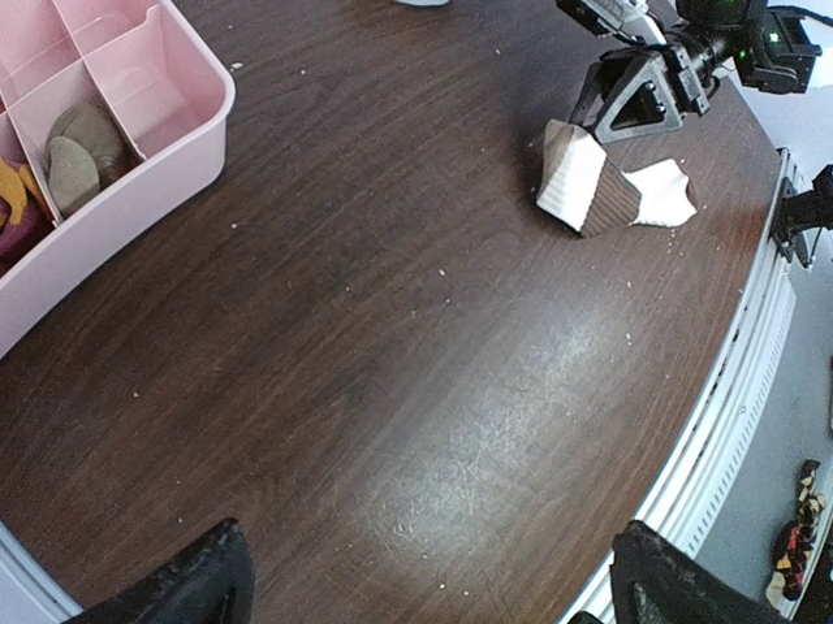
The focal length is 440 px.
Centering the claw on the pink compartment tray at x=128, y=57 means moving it 204 mm left and 164 mm up.
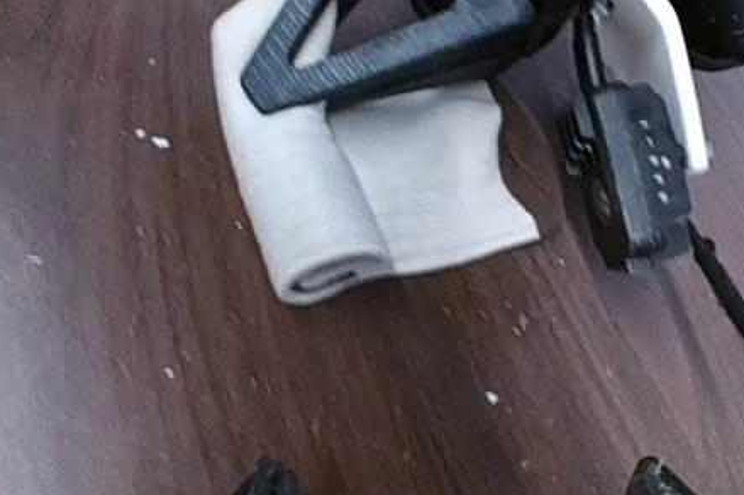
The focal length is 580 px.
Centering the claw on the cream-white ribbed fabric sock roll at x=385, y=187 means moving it 22 mm left and 17 mm up.
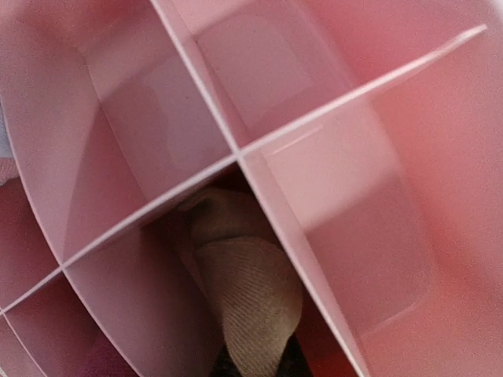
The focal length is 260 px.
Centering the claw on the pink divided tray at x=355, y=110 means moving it 42 mm right and 77 mm up.
